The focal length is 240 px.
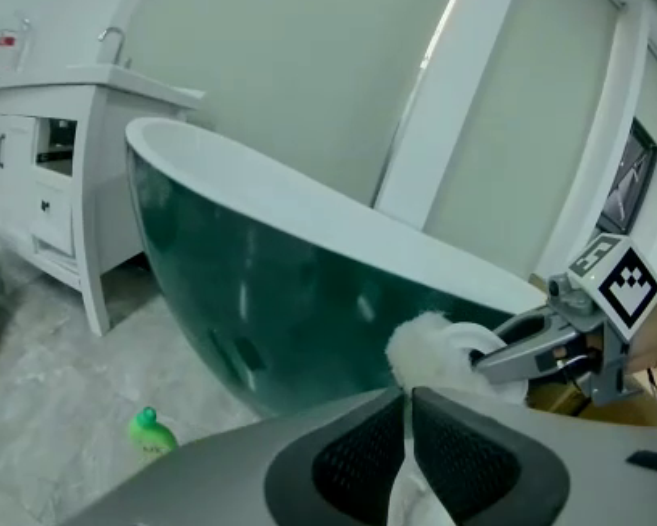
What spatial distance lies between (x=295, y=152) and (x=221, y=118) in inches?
14.45

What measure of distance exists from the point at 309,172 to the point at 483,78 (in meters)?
0.907

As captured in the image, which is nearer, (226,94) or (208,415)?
(208,415)

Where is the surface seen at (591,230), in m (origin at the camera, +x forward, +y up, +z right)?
(0.749, 0.182, 1.281)

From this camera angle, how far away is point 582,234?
2.521ft

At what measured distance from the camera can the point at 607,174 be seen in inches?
25.32

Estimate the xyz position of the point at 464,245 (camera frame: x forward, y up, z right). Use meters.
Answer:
(1.070, 0.094, 0.665)

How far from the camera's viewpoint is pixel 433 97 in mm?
758

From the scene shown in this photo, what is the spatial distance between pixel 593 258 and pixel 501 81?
117.7 cm

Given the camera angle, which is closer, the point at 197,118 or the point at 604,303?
the point at 604,303

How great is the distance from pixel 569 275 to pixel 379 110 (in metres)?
1.016

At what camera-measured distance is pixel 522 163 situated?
2.894ft

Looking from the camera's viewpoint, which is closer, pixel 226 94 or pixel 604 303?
pixel 604 303

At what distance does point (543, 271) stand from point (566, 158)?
0.642 metres

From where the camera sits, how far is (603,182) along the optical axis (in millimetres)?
664

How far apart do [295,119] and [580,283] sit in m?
1.107

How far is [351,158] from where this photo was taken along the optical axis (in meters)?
1.012

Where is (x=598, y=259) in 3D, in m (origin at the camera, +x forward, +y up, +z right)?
(0.130, 0.005, 0.234)

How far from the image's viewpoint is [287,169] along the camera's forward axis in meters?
0.832

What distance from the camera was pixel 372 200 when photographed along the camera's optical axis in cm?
106.2

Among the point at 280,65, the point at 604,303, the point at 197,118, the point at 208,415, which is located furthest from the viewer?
the point at 197,118

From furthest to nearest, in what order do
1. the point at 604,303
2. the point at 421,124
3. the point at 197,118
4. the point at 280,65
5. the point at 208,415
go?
the point at 197,118, the point at 280,65, the point at 421,124, the point at 208,415, the point at 604,303

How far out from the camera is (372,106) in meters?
0.925
